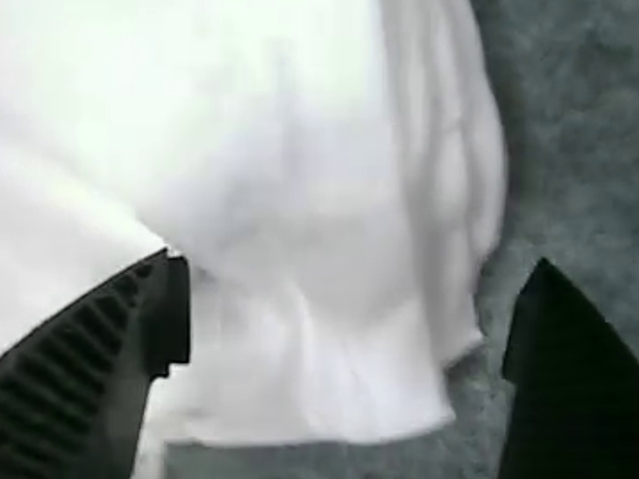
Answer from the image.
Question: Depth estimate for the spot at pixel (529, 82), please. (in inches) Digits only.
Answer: 5.2

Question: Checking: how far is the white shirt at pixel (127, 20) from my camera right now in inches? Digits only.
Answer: 5.2

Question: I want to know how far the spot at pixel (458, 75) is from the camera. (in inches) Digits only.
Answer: 5.1

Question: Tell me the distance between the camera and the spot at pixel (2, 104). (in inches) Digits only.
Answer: 5.5

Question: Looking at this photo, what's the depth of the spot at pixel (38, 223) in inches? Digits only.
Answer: 5.9

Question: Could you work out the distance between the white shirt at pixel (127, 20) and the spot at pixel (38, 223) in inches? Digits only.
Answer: 1.7

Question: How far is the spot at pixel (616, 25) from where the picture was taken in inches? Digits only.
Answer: 5.0

